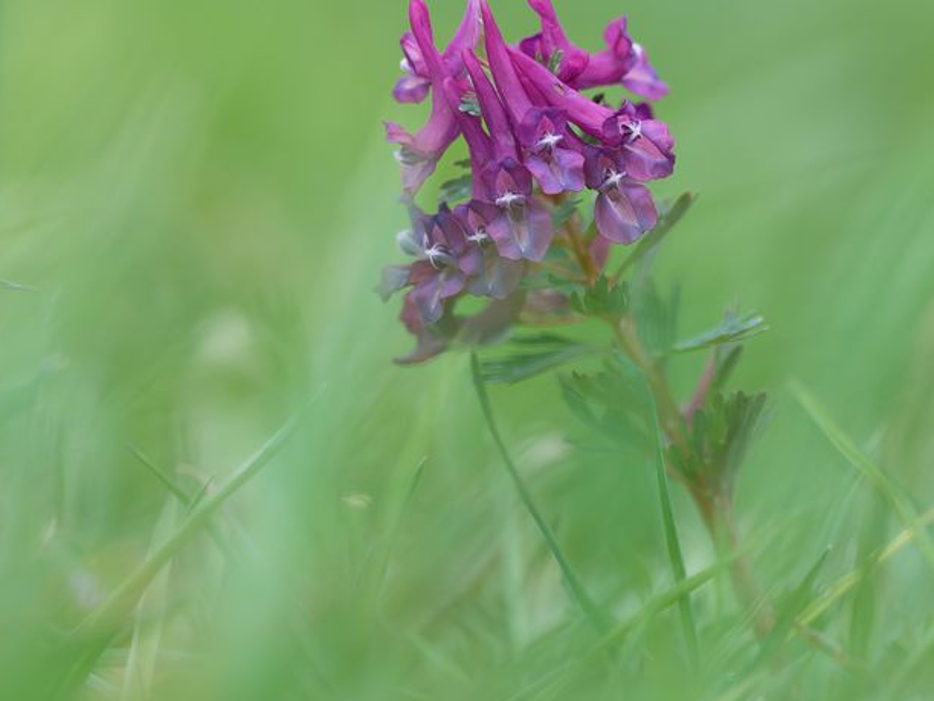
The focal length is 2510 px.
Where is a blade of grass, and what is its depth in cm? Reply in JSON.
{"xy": [672, 535], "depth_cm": 29.5}
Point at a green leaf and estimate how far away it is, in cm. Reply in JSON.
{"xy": [534, 356], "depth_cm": 31.6}
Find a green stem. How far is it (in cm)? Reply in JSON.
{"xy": [681, 437], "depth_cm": 31.4}
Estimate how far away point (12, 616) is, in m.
0.272
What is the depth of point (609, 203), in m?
0.309
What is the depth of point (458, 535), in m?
0.341
